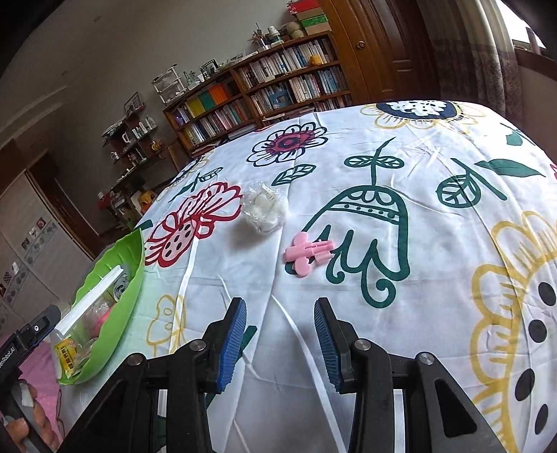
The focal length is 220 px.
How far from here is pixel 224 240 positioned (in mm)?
230

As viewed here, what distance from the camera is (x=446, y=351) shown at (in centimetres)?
7.9

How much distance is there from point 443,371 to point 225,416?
12.8 centimetres

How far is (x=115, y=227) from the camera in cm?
319.8

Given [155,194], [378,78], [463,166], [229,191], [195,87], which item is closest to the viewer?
[463,166]

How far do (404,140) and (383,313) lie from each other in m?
0.228

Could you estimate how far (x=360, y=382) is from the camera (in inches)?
2.23

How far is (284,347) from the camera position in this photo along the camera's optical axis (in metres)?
0.124

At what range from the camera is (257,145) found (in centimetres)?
41.4

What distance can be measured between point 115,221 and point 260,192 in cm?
417.0

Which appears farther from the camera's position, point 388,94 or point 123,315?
point 388,94

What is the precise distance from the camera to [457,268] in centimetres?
10.8

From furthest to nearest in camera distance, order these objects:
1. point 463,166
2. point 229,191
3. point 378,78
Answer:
point 378,78
point 229,191
point 463,166

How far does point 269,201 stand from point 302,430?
7.06 inches

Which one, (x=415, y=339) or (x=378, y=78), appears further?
(x=378, y=78)

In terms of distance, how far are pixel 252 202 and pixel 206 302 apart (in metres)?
0.101

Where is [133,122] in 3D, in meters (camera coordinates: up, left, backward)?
(1.231, 1.649, -1.899)

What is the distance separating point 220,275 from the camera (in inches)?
7.65

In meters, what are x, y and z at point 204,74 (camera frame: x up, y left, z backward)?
(1.351, 0.645, -1.519)

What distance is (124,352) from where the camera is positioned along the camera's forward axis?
0.168m

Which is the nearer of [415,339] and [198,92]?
[415,339]

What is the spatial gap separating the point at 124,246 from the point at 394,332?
35.7 cm

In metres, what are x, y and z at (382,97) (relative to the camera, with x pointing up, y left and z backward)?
(1.106, -0.857, -1.461)
